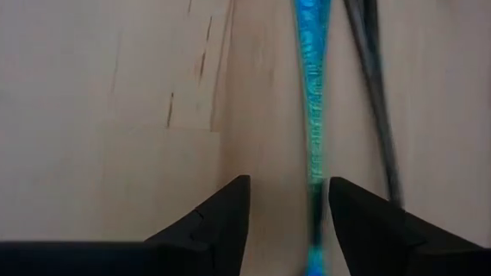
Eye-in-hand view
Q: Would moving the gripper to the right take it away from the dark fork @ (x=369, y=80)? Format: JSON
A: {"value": false}
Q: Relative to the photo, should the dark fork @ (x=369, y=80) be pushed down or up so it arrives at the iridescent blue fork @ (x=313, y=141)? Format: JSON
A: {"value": "down"}
